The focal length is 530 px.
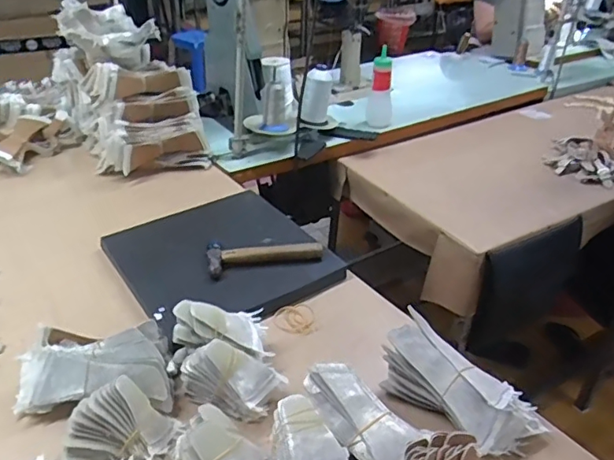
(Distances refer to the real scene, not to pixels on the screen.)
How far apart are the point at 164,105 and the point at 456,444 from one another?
937mm

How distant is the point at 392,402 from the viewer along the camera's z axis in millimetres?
668

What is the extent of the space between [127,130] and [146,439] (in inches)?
27.96

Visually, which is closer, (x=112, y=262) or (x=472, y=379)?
(x=472, y=379)

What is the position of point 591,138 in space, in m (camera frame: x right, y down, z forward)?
(0.733, -0.236, 1.376)

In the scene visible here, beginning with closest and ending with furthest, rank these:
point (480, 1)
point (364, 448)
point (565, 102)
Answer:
point (364, 448) < point (565, 102) < point (480, 1)

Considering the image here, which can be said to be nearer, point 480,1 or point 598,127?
point 598,127

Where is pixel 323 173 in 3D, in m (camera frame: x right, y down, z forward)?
(0.043, -0.142, 1.348)

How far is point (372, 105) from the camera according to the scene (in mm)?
1375

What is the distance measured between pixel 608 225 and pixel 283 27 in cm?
90.0

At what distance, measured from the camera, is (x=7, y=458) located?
58.1 centimetres

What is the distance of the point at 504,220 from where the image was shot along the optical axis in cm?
131.0

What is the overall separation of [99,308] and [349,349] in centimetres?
37.4

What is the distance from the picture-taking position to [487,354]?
1810 mm

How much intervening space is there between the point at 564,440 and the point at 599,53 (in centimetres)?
202.7

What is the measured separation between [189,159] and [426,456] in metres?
0.842

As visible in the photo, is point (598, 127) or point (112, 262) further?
point (598, 127)

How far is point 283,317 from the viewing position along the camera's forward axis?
787 mm

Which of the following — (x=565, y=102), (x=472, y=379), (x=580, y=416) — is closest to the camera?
(x=472, y=379)

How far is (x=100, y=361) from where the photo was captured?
2.086 ft

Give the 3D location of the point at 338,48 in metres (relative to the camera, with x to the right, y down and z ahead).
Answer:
(0.094, -0.551, 1.622)

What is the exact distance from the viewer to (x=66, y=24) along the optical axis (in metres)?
1.103

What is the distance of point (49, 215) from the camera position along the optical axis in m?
1.034
